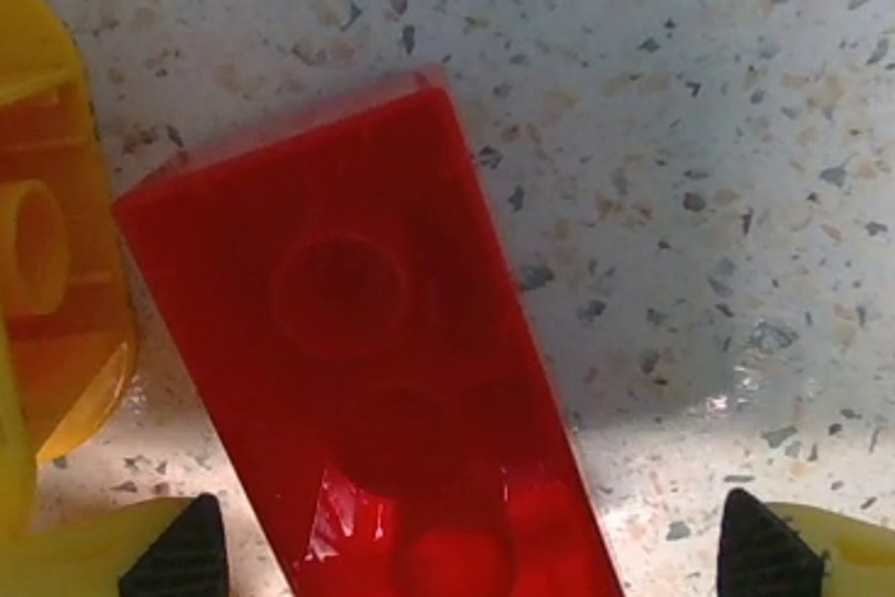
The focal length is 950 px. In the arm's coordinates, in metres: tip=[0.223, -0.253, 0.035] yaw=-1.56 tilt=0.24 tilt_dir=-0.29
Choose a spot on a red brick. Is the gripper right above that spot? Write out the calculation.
Red brick: pixel (376, 398)
Spot straight below the gripper: (472, 540)
Offset right in the image: about -0.010 m
Offset up in the image: about 0.016 m
Image right, in the arm's axes = (cos(yaw), sin(yaw)) = (cos(-1.56), sin(-1.56)) = (0.011, -1.000)
Image up, in the arm's axes = (-sin(yaw), cos(yaw)) = (1.000, 0.011)
Move = offset right * image right + offset up * image up = -0.010 * (0.011, -1.000) + 0.016 * (1.000, 0.011) = (0.016, 0.010) m
Target = tip + move = (0.223, -0.253) + (0.016, 0.010) = (0.239, -0.243) m
Length of the move = sqrt(0.016^2 + 0.010^2) = 0.019 m
Lined up (within 0.02 m)? 0.019 < 0.02, so yes
